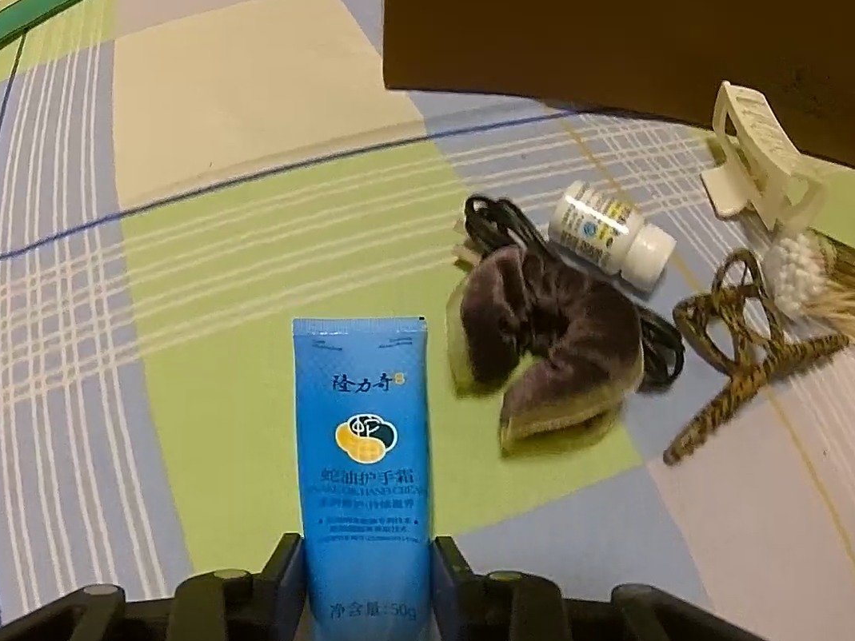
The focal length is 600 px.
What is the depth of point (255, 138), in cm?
24.8
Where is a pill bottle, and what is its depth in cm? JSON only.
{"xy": [592, 223], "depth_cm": 20.0}
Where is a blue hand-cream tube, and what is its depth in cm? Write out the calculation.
Location: (361, 371)
Endpoints: (302, 516), (428, 513)
Span in the image = sqrt((428 - 302)^2 + (516 - 513)^2) = 126 px
Real span ≈ 2.9 cm
Depth = focal length * real span / span in the image = 600 * 2.9 / 126 = 13.8 cm
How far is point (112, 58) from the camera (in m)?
0.283
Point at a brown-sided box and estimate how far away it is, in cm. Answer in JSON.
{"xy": [641, 3], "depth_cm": 20.1}
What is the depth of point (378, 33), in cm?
28.9
